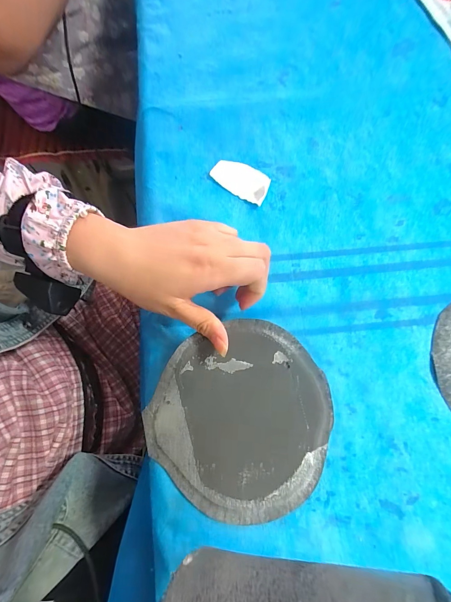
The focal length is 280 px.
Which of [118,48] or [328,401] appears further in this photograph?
[118,48]

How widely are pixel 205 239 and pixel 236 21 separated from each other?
14.91 inches

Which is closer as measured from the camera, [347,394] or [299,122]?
[347,394]

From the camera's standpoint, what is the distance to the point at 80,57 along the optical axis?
1.881 ft

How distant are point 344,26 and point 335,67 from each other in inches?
2.75

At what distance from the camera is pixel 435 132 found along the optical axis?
36.9 cm

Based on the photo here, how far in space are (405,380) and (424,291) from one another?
0.290 ft

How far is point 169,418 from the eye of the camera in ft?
0.704

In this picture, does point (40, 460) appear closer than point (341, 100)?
Yes

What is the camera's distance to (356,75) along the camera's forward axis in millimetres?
404

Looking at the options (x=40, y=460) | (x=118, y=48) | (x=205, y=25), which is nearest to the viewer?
(x=40, y=460)

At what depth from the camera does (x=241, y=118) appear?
349mm

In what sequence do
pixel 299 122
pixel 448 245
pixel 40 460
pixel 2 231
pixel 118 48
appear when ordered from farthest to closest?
1. pixel 118 48
2. pixel 299 122
3. pixel 448 245
4. pixel 40 460
5. pixel 2 231

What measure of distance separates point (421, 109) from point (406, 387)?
0.320 metres

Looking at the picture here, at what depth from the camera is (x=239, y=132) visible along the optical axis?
1.116 feet

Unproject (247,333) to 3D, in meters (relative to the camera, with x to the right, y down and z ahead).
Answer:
(0.015, 0.029, 0.225)

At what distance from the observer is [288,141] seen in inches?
13.58

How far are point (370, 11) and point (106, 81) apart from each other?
1.510 feet

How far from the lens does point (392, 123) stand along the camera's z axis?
0.370 meters

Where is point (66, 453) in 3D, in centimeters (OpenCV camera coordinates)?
(-18.8, 18.1, 29.0)

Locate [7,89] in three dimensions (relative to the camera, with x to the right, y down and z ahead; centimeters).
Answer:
(-43.9, -41.0, 56.3)

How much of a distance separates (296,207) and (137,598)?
1.435 feet

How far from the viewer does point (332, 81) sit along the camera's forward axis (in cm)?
39.3
